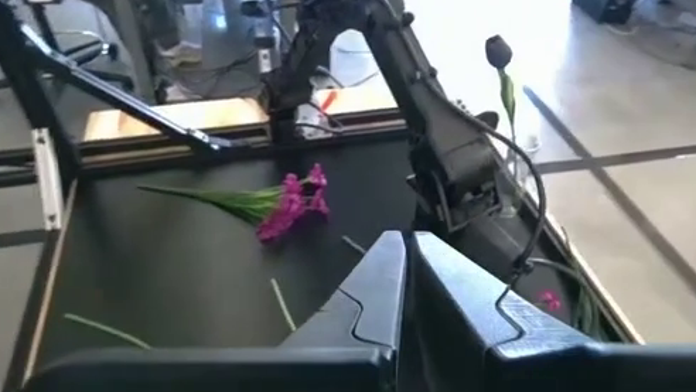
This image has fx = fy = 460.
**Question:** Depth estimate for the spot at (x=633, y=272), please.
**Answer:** 5.6 ft.

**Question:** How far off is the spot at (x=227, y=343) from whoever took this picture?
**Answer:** 2.0 ft.

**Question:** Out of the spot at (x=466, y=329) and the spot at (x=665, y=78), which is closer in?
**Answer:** The spot at (x=466, y=329).

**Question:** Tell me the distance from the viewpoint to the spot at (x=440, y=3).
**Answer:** 10.9 ft.

